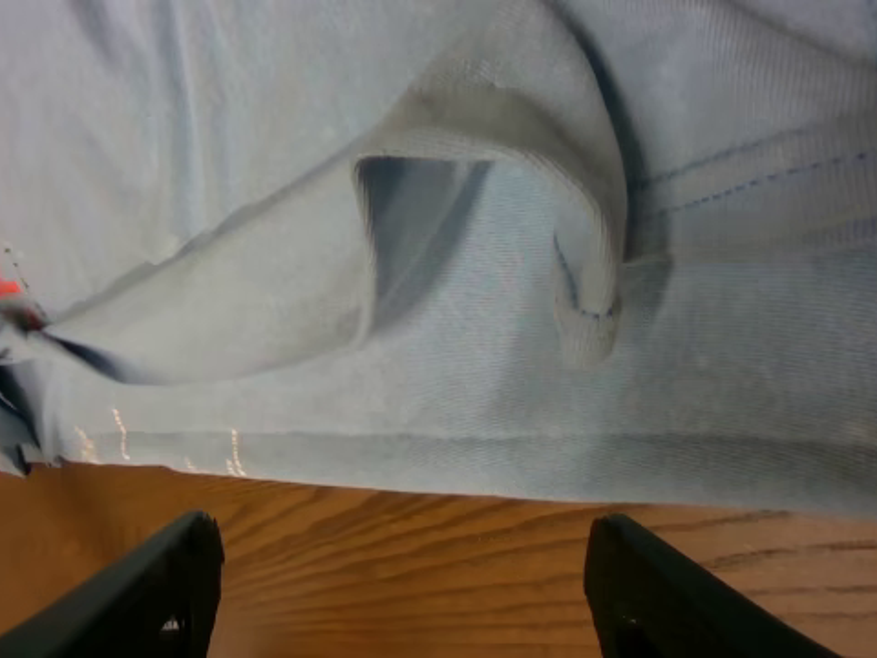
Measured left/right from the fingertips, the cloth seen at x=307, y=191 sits 0.029 meters to the left.
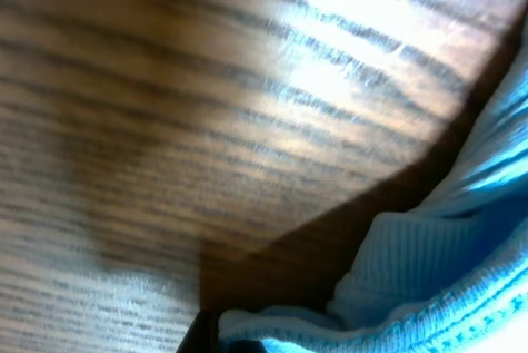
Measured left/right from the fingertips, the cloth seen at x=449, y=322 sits 0.048 meters to the right.
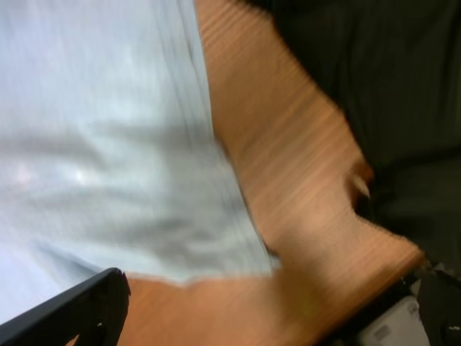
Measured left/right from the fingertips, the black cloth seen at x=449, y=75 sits 0.137 meters to the right.
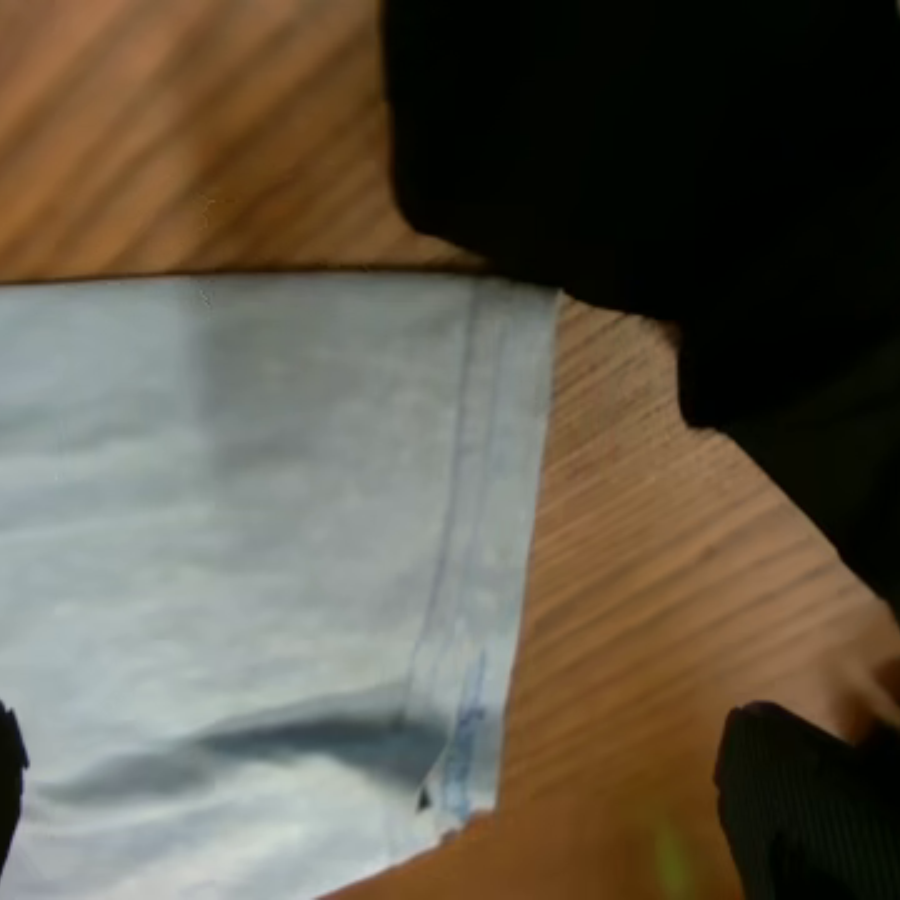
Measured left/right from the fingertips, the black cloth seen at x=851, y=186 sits 0.079 meters to the right.
